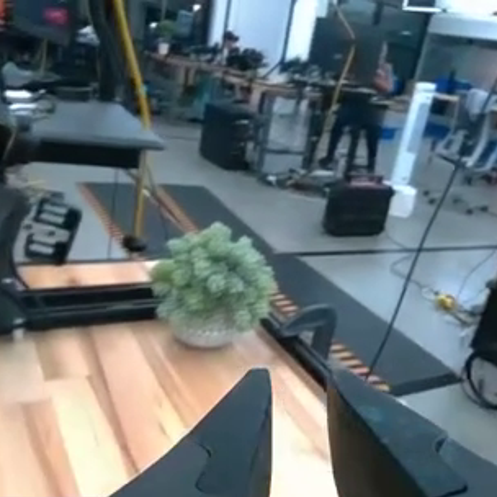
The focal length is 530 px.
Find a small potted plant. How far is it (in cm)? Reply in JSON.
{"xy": [211, 286], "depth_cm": 58.1}
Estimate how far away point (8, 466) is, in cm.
44.1
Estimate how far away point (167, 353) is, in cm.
63.5
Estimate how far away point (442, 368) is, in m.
2.35
